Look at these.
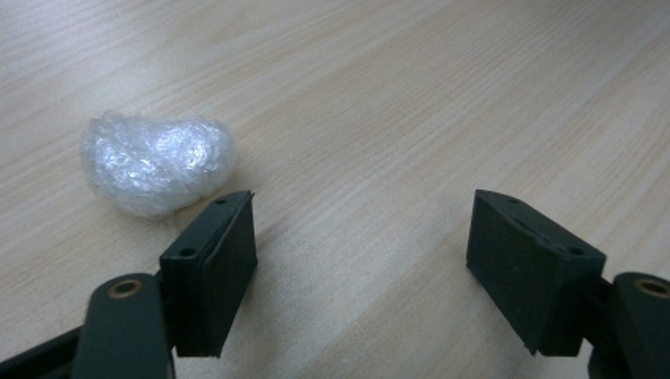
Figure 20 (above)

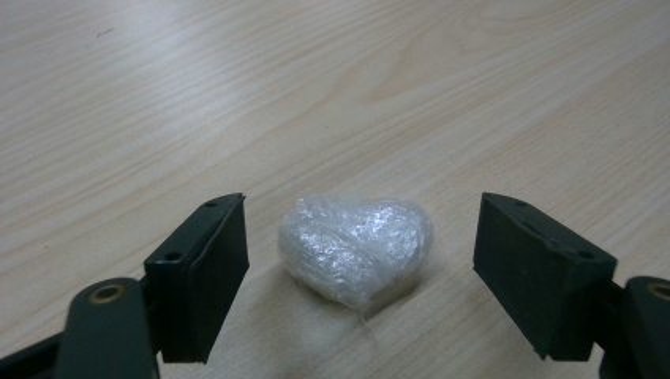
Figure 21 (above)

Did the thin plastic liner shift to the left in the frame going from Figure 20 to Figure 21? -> no
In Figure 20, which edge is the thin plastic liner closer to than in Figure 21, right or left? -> left
